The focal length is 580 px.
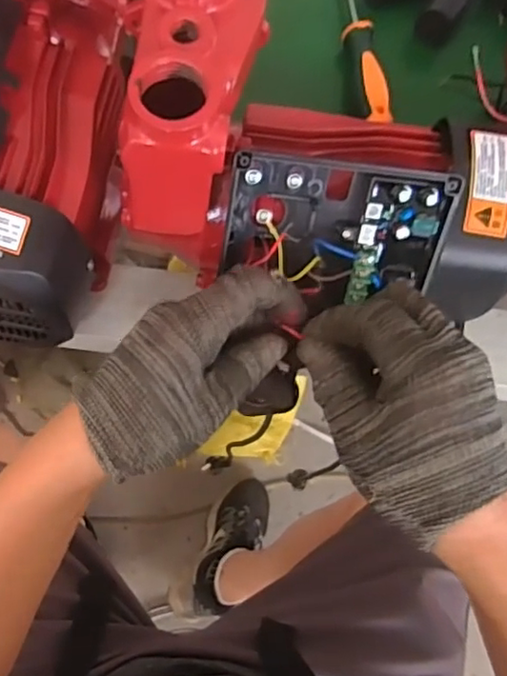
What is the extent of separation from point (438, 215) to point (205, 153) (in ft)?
0.486

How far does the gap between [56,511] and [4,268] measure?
14.1 cm

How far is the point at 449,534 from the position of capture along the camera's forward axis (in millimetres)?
298

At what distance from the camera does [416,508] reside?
29.6 cm

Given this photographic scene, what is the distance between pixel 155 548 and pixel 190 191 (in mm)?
930

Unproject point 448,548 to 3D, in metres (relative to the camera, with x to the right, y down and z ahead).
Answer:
(0.093, 0.107, 0.299)

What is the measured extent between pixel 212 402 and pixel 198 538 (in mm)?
874

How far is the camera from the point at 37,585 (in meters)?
0.308

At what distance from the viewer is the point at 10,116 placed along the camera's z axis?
34.8 centimetres

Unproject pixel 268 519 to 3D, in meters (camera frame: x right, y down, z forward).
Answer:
(0.020, 0.355, 1.109)

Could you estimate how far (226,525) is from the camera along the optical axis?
1042 mm

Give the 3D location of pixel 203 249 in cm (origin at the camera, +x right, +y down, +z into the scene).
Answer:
(-3.6, -5.5, 38.4)

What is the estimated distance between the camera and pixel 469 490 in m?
0.288

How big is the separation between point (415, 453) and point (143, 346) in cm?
14.5

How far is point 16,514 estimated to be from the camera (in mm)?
278

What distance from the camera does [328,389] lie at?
0.324 m

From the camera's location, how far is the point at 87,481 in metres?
0.291
